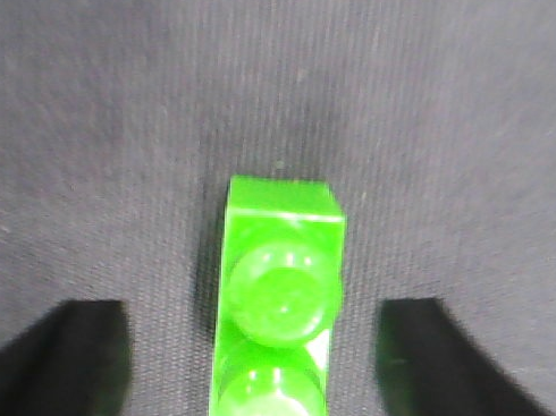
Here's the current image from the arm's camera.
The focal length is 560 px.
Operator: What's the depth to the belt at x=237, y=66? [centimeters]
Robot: About 16.2 centimeters.
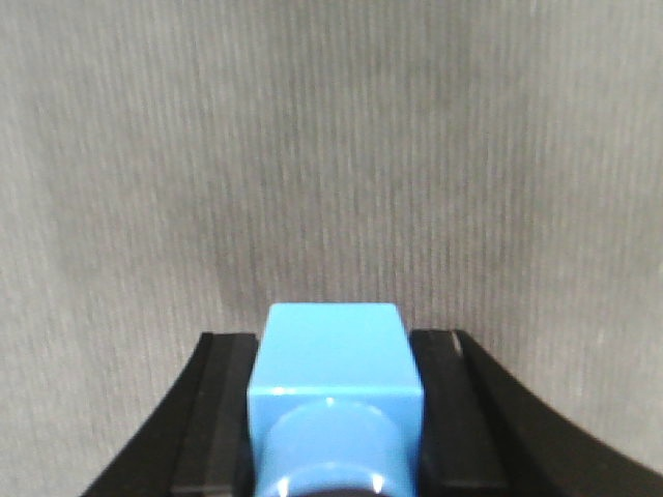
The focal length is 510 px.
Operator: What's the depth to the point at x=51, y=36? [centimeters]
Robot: About 13.0 centimeters.
